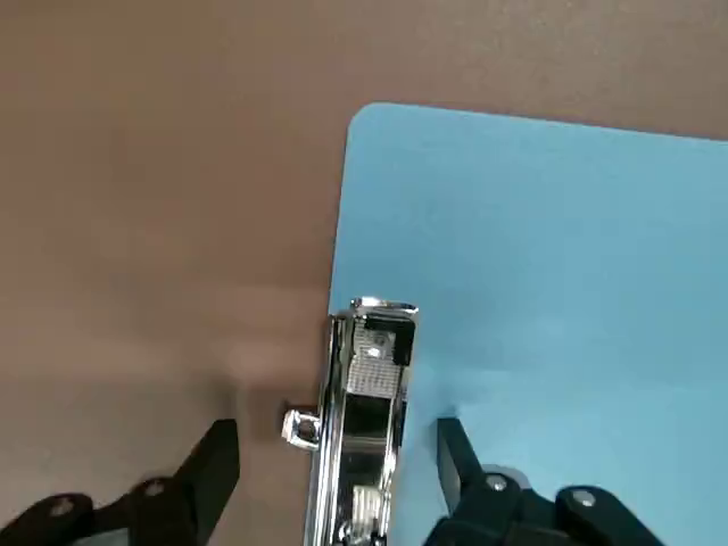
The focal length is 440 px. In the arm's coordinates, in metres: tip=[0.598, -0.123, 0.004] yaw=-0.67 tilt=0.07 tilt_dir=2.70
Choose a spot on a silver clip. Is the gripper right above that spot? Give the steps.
Silver clip: pixel (366, 403)
Spot straight below the gripper: (341, 429)
Error right in the image ≈ 0.010 m
Error up in the image ≈ 0.016 m
Image right, in the arm's axes = (cos(yaw), sin(yaw)) = (cos(-0.67), sin(-0.67)) = (0.784, -0.621)
Image up, in the arm's axes = (-sin(yaw), cos(yaw)) = (0.621, 0.784)
Move = error right × image right + error up × image up = 0.010 × (0.784, -0.621) + 0.016 × (0.621, 0.784) = (0.018, 0.006) m
New position = tip + move = (0.598, -0.123) + (0.018, 0.006) = (0.616, -0.117) m
Distance to move = √(0.018² + 0.006²) = 0.019 m
Lined up (within 0.02 m)? 0.019 < 0.02, so yes
